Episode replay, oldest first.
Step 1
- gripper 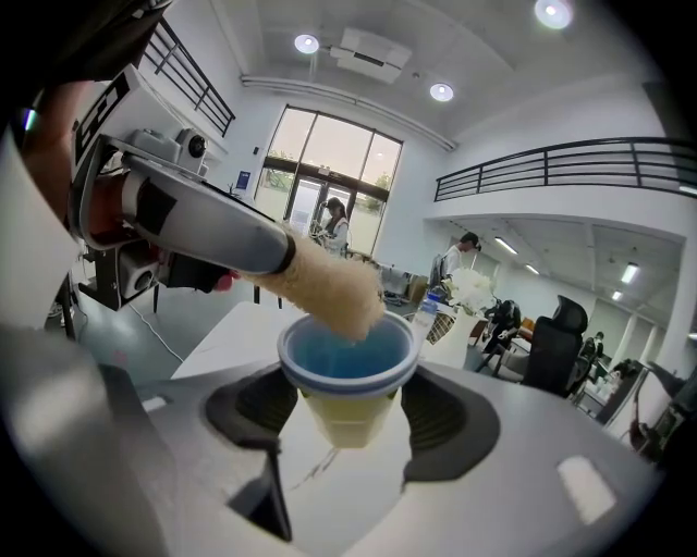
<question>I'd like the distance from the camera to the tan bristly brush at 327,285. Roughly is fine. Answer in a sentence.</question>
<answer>From where the picture was taken, the tan bristly brush at 327,285 is about 78mm away.</answer>
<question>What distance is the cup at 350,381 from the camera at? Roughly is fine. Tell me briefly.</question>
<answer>The depth of the cup at 350,381 is 51mm.</answer>
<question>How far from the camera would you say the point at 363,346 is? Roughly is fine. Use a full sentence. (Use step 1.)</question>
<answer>The distance between the camera and the point at 363,346 comes out to 94mm.</answer>
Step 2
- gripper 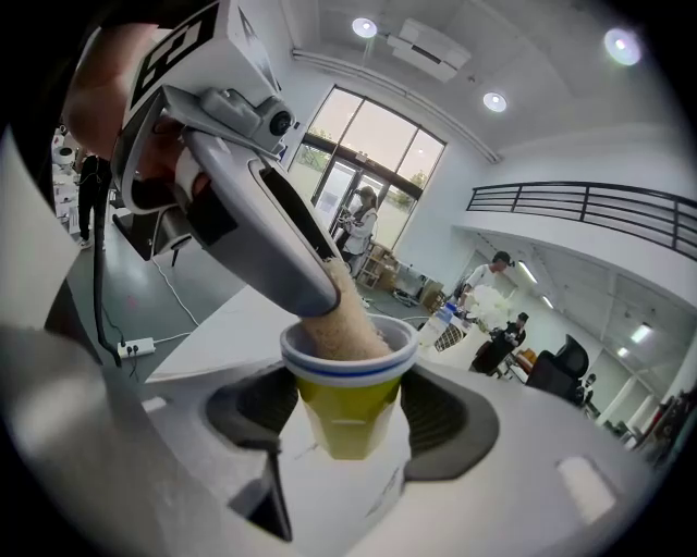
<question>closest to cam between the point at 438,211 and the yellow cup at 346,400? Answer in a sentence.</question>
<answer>The nearer to the camera, of the point at 438,211 and the yellow cup at 346,400, is the yellow cup at 346,400.</answer>
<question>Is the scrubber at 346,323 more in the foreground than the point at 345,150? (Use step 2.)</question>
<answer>yes</answer>
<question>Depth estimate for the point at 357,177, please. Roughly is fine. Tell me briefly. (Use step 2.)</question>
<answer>The point at 357,177 appears at a camera distance of 3928mm.</answer>
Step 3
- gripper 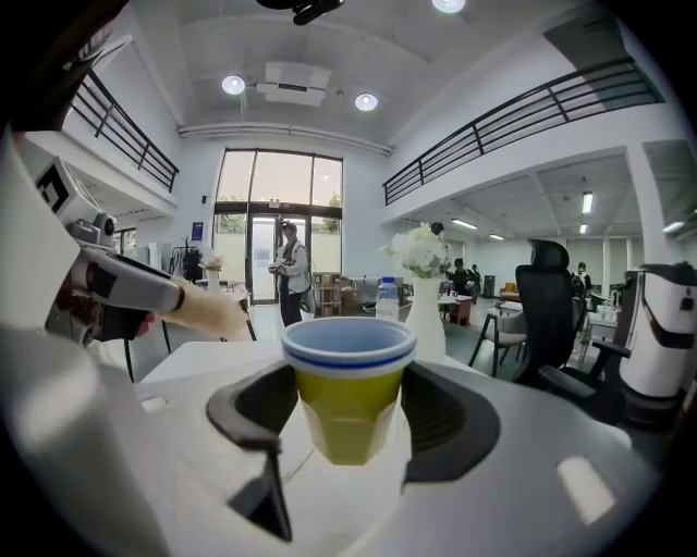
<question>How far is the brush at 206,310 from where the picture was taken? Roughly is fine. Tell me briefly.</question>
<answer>The brush at 206,310 appears at a camera distance of 115mm.</answer>
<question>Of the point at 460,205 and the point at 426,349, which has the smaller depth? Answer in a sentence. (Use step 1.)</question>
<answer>Of the point at 460,205 and the point at 426,349, the one in front from the camera's view is the point at 426,349.</answer>
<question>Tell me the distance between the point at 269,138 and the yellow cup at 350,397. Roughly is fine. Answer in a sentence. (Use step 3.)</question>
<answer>The segment joining the point at 269,138 and the yellow cup at 350,397 has a length of 5799mm.</answer>
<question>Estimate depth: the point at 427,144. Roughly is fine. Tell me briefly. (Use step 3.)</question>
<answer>The depth at the point at 427,144 is 2949mm.</answer>
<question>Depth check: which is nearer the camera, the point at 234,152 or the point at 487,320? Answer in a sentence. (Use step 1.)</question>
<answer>Between the point at 234,152 and the point at 487,320, the lens is nearest to the point at 487,320.</answer>
